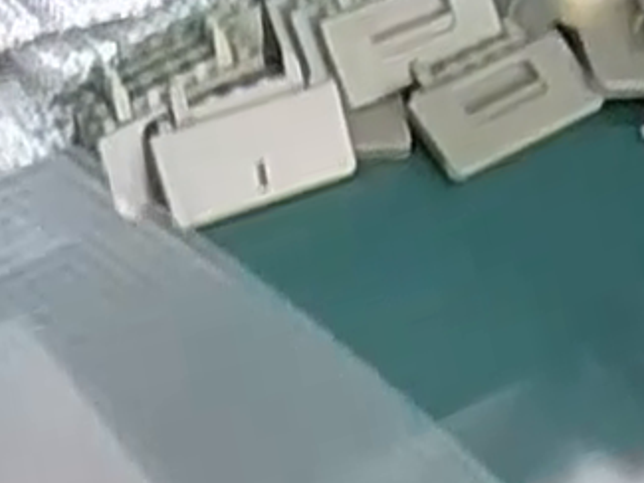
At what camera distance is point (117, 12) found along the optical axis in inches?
24.77

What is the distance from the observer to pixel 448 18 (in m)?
0.687

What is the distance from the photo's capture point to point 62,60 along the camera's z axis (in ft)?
2.080

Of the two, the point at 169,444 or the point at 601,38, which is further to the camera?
the point at 601,38

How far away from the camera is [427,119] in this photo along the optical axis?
0.664 meters

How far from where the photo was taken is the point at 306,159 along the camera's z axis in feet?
2.116

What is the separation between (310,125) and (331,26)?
52 mm

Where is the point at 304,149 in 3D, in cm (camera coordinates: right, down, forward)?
(-0.8, -3.9, 64.4)

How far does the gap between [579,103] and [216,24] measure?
0.549 ft

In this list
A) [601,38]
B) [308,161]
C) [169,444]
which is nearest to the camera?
[169,444]

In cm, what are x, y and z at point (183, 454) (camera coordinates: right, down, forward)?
(-5.4, 8.3, 58.3)

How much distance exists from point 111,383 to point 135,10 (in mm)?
160

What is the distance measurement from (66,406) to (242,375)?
0.297 feet

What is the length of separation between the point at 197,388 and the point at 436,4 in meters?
0.214

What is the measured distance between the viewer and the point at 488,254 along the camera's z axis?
797 mm

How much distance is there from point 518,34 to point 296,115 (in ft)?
0.404

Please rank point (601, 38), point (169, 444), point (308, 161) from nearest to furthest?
point (169, 444)
point (308, 161)
point (601, 38)

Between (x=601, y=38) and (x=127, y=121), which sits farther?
(x=601, y=38)

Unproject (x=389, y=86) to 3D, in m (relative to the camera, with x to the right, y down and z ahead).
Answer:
(0.030, -0.068, 0.675)

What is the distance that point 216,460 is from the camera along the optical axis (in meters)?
0.585

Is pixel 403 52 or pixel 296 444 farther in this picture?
pixel 403 52

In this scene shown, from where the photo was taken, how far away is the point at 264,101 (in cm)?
63.3

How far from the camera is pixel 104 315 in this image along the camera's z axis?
1.895 ft
